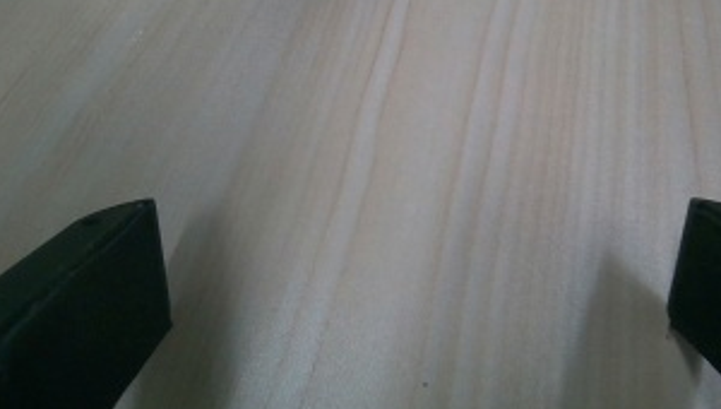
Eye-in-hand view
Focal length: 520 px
Between the surface at (407, 407) and the surface at (570, 34), the one closer to the camera is the surface at (407, 407).
The camera depth at the surface at (352, 66) is 12.4 cm.
The surface at (169, 181) sits 11.1 cm from the camera.
The surface at (145, 164) sits 11.3 cm from the camera.
